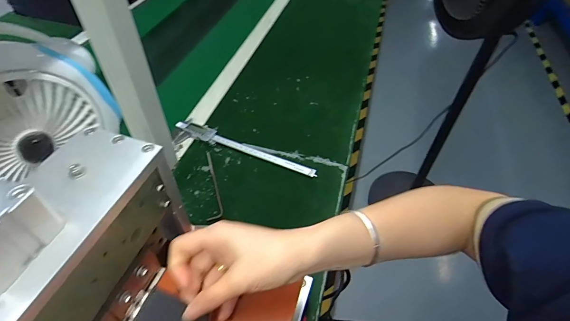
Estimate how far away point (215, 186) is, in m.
0.557
